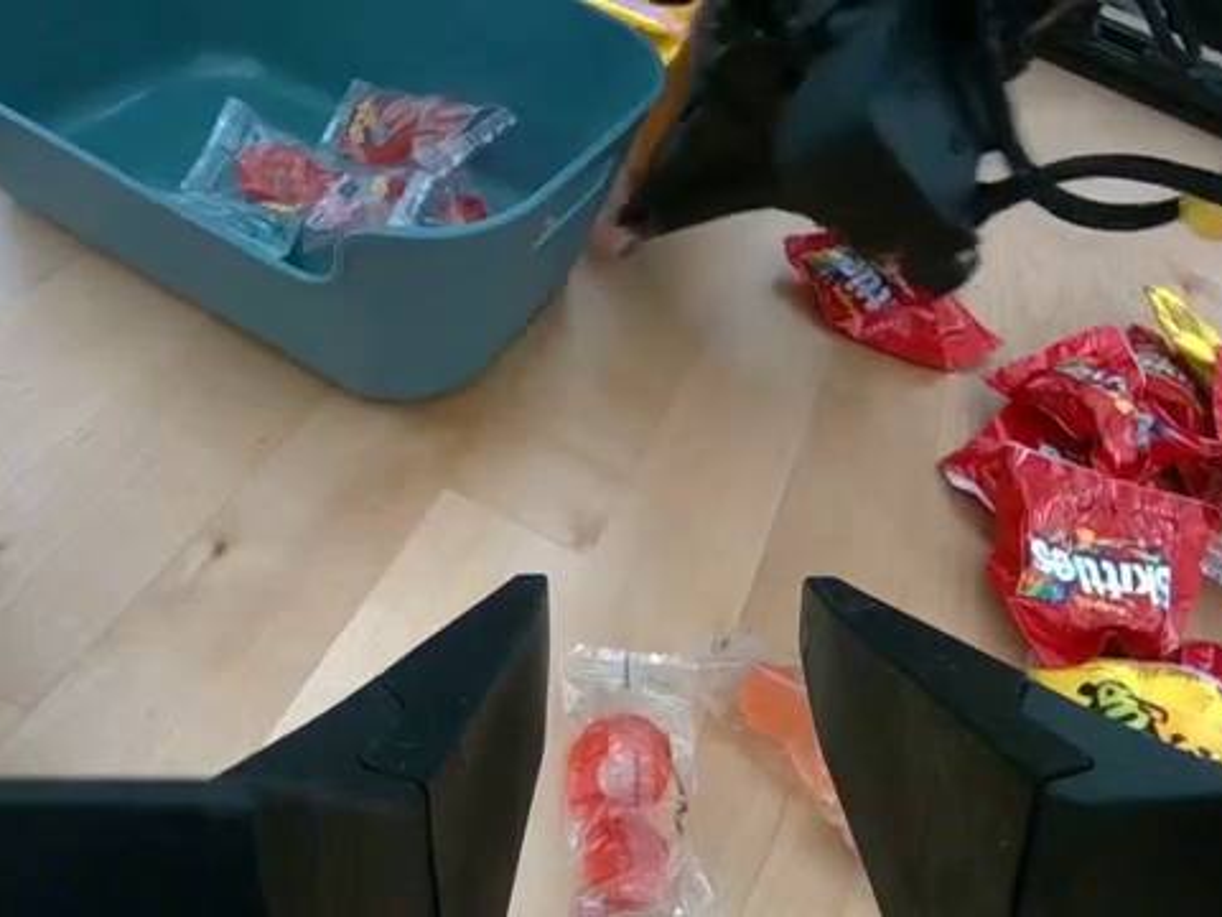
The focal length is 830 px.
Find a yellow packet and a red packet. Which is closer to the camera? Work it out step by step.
Yellow packet: pixel (1164, 699), depth ≈ 22.3 cm
Red packet: pixel (922, 329), depth ≈ 32.5 cm
Depths: 22.3 < 32.5
Answer: yellow packet
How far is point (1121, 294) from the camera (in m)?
0.402
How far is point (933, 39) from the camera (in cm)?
21.7
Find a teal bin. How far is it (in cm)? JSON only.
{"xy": [85, 85], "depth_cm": 28.7}
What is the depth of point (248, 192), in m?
0.280
